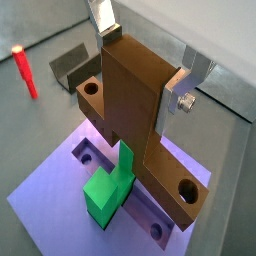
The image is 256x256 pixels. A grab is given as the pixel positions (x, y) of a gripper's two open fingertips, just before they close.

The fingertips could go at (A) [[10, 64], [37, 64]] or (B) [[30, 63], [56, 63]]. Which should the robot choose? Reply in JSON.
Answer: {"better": "A", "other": "finger_hits_object"}

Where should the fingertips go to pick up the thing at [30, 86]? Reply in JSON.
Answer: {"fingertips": [[12, 69], [33, 62]]}

